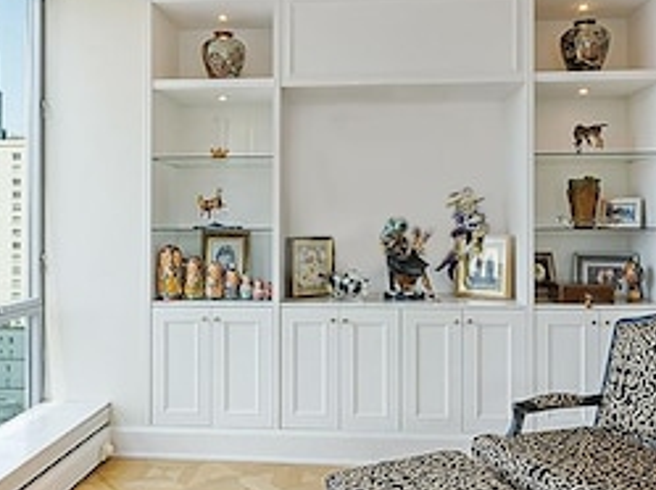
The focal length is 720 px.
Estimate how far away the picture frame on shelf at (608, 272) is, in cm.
418.4
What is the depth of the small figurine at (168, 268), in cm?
421.9
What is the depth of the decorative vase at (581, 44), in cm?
402.7
